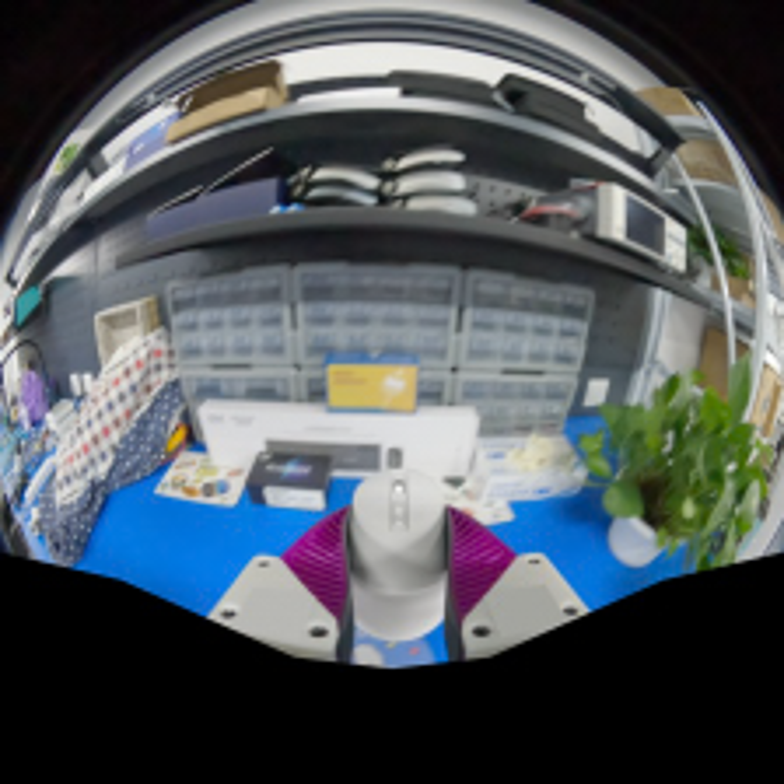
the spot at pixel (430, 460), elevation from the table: 1.8 inches
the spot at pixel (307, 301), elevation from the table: 12.5 inches
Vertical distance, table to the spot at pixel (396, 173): 21.1 inches
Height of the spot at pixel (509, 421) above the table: 3.4 inches
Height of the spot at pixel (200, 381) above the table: 6.6 inches
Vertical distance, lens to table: 15.6 inches
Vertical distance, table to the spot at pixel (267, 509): 0.0 inches
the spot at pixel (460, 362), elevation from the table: 8.4 inches
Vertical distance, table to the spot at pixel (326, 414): 5.4 inches
